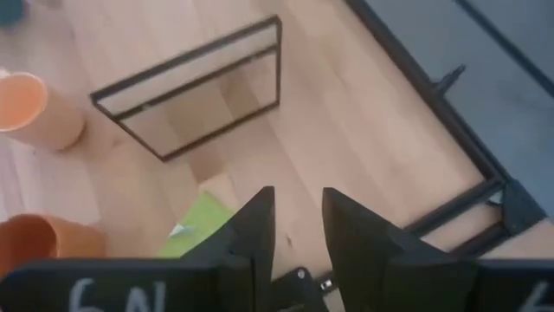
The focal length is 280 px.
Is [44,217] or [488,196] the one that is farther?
[488,196]

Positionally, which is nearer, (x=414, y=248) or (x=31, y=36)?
(x=414, y=248)

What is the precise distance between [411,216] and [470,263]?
40.9cm

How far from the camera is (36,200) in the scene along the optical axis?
1.335 ft

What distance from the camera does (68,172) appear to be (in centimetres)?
42.1

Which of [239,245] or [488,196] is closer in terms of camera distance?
[239,245]

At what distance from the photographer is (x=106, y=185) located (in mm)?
415

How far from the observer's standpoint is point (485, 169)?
42.5cm

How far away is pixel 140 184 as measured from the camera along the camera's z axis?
415 millimetres

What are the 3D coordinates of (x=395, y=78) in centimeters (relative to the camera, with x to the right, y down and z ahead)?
(20.0, -13.4, 48.0)

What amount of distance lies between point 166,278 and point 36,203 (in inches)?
19.72

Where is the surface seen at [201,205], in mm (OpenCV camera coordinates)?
(-107, 68, 398)

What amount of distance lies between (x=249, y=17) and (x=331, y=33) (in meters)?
0.153

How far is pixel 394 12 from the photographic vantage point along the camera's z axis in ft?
1.720

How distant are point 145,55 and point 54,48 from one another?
6.52 inches

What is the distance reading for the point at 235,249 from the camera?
61 millimetres

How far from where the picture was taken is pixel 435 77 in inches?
18.22
